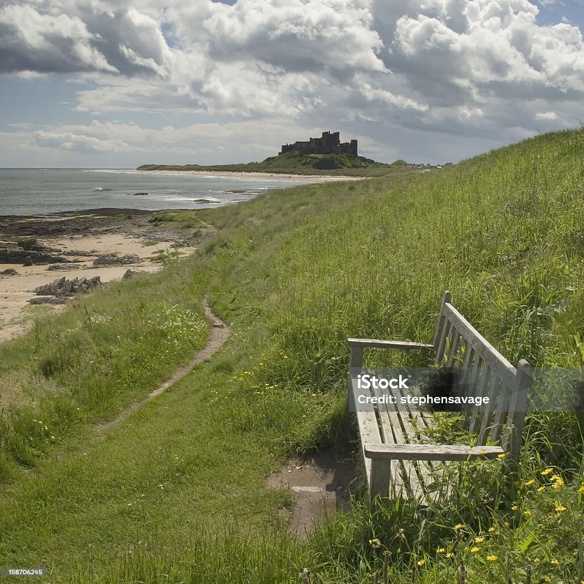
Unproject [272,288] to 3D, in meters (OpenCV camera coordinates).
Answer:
(-0.43, -0.07, 10.98)

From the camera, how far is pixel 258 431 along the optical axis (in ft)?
18.5

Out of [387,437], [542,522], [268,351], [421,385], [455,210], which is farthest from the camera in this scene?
[455,210]

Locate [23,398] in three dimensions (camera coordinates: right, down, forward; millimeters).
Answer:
(-3471, 1376, 6555)

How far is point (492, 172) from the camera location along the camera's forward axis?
41.7 ft

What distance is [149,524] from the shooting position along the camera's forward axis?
4309 millimetres

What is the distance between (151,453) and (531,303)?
14.1 feet

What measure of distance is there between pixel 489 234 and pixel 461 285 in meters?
1.75

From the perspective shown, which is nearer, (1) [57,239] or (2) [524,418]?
(2) [524,418]

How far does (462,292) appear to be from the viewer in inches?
240

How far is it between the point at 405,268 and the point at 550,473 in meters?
4.60

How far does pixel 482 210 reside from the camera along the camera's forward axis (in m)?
9.17

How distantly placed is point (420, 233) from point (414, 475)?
6602 mm

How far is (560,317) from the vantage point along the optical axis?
15.2 feet

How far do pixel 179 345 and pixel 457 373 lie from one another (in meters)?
5.91

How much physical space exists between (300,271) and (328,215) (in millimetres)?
6870

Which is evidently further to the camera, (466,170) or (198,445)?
(466,170)

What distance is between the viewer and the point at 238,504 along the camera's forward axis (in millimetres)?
4492

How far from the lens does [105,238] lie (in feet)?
143

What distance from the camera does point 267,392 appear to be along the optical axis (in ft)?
20.6

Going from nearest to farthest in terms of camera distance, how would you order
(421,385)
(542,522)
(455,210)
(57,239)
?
(542,522) → (421,385) → (455,210) → (57,239)

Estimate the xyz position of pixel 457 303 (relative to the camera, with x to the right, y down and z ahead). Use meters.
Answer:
(1.92, 0.14, 5.89)

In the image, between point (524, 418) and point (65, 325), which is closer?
point (524, 418)
